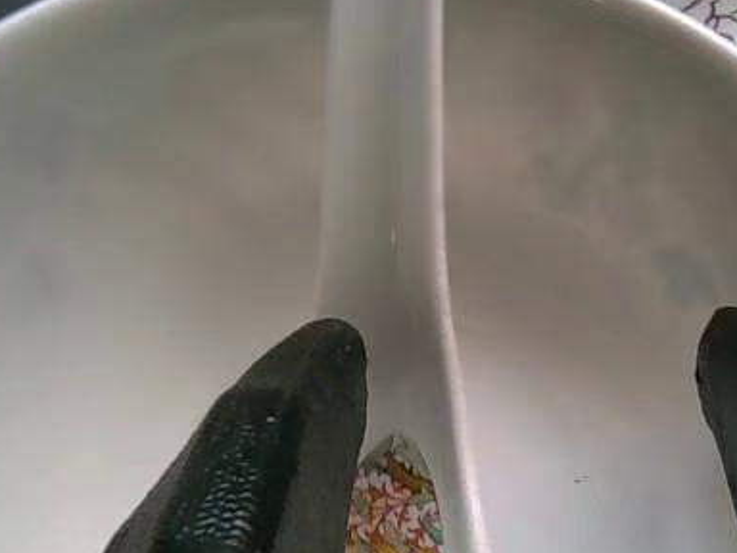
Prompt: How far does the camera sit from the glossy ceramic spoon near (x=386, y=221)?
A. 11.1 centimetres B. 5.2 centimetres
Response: A. 11.1 centimetres

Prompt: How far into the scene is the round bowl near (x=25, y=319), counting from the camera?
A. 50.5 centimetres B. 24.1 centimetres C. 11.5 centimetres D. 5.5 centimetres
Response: C. 11.5 centimetres

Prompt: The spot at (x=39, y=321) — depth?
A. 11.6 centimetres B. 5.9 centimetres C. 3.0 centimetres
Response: A. 11.6 centimetres

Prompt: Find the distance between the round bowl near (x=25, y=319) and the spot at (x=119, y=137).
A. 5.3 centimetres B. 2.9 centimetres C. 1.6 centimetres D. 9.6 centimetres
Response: B. 2.9 centimetres

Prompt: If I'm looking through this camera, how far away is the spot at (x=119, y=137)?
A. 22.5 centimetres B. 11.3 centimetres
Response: B. 11.3 centimetres

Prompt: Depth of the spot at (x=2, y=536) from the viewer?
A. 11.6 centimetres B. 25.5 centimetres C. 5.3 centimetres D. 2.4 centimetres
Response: A. 11.6 centimetres

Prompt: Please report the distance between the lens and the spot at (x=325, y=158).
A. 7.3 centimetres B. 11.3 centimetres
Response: B. 11.3 centimetres

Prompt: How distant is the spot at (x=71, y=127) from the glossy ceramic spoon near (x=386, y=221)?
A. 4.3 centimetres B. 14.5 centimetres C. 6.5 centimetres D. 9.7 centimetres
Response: A. 4.3 centimetres

